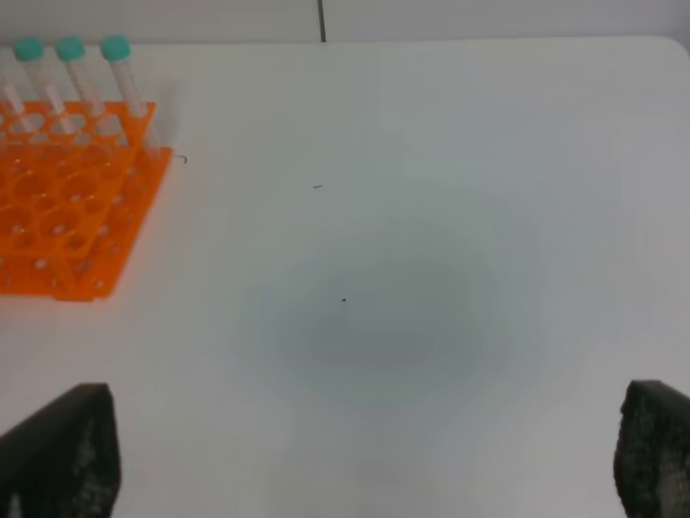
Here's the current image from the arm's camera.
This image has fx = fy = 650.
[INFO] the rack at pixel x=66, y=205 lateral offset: left 8 inches
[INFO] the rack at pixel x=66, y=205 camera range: 19 inches
